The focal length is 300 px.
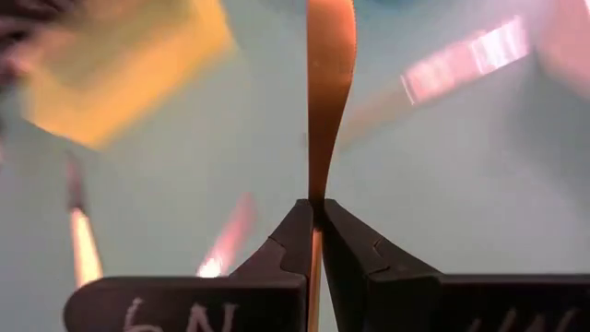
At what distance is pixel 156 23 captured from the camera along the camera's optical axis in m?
0.462

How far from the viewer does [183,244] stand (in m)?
0.268

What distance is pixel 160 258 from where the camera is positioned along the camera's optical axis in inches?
10.57

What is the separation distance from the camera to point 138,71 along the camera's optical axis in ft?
1.146

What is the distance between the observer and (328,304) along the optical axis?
210 mm

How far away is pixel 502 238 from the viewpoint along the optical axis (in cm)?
19.7

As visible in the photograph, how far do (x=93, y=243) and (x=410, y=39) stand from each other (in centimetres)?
38.0

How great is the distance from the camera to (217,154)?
1.005 ft

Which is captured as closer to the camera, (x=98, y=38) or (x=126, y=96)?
(x=126, y=96)

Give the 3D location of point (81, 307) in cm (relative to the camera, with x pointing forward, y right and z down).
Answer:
(3.3, -2.4, 1.6)

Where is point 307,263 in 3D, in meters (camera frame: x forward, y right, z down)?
(0.063, 0.003, 0.021)

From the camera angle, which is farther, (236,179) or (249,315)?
(236,179)

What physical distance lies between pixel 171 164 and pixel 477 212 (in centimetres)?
28.4

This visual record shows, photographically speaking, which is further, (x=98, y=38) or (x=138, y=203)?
(x=98, y=38)

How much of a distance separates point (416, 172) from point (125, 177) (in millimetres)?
298

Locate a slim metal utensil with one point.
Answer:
[329, 84]

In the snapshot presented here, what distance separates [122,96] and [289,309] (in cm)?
39.5

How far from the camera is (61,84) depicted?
41.6cm
